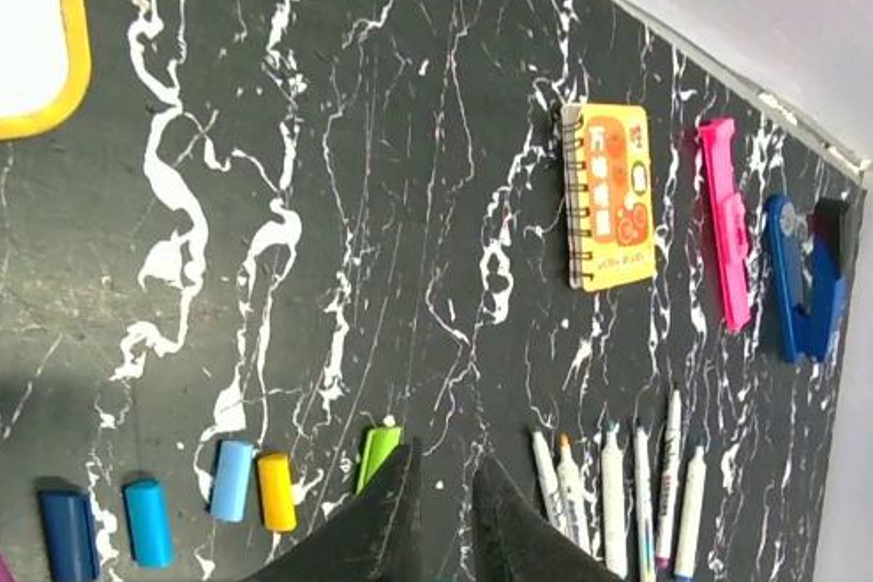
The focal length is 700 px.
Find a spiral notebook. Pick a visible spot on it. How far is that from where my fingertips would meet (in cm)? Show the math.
Where the fingertips would meet: at (448, 466), depth: about 14.9 cm
Spiral notebook: at (607, 179), depth: about 40.4 cm
Ahead = object depth - fingertip depth = 40.4 - 14.9 = 25.5 cm
Right of the fingertips: about 9.0 cm
Down from the fingertips: about -13.6 cm
Total distance = sqrt(ahead^2 + right^2 + down^2) = sqrt(25.5^2 + 9.0^2 + (-13.6)^2) = 30.3 cm
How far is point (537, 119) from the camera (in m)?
0.375
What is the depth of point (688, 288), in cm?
50.1
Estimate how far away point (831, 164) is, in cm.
66.3
